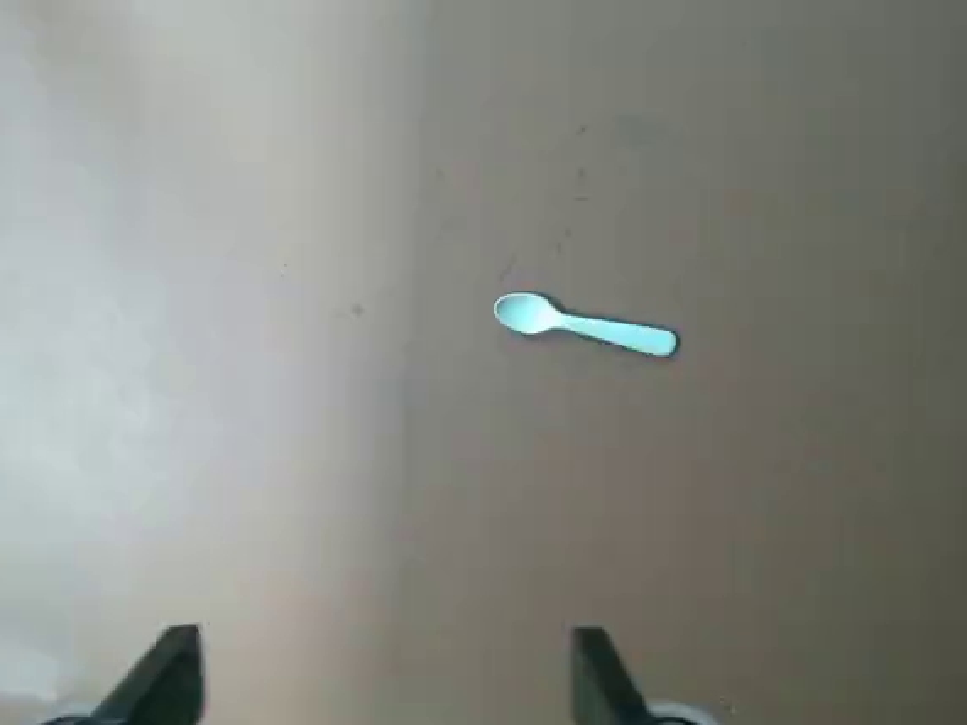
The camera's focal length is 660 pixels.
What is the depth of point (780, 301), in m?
0.541
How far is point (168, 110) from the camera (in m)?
0.549
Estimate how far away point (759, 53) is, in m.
0.505
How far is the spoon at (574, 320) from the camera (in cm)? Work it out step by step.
Actual span ≈ 15.7 cm
Endpoints: (494, 307), (677, 338)
Apparent span = sqrt((677 - 494)^2 + (338 - 307)^2) = 186 px
Depth = focal length * actual span / apparent span = 660 * 15.7 / 186 = 55.7 cm
